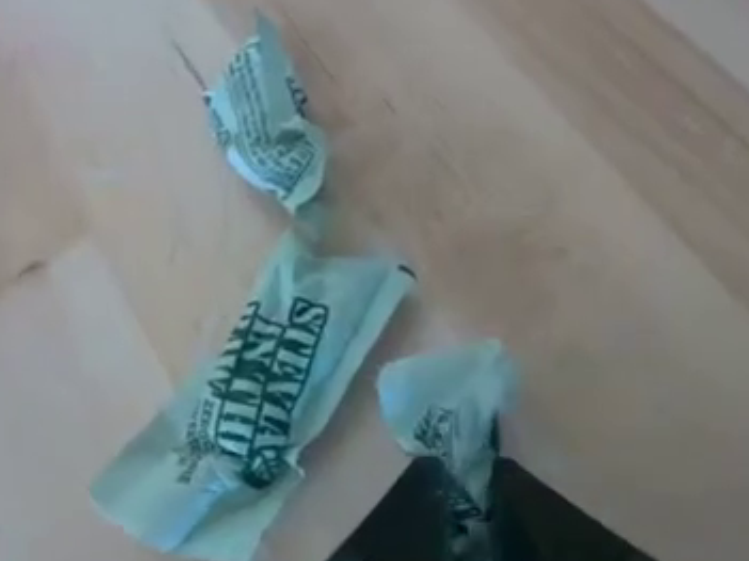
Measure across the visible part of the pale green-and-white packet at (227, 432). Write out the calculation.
Actual size ≈ 5.5 cm
Endpoints: (156, 548), (334, 259)
Size in the image = √((334 - 156)² + (548 - 259)²) = 339 px
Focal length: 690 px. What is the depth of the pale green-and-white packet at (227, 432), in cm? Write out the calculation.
Depth = focal length × actual size / size in the image = 690 × 5.5 / 339 = 11.2 cm
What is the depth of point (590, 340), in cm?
11.8
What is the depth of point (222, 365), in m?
0.113
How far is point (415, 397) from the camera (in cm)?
11.1
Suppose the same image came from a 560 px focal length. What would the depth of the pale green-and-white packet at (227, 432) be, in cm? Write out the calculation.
Depth = focal length × actual size / size in the image = 560 × 5.5 / 339 = 9.1 cm
